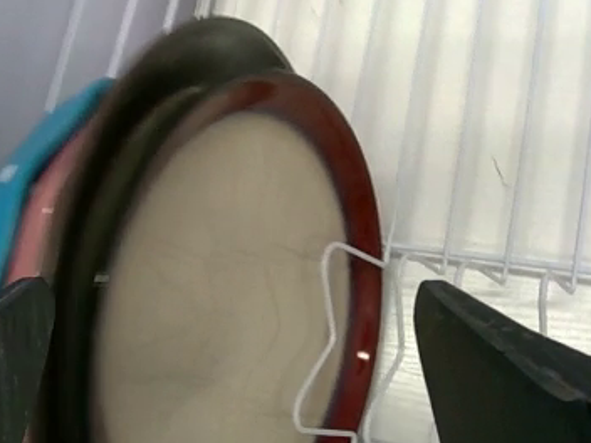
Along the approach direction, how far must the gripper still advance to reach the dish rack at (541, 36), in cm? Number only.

22.9

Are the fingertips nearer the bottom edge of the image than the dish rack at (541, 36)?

yes

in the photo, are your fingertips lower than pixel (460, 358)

no

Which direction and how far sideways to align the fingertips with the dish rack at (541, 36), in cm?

16.3 to the right

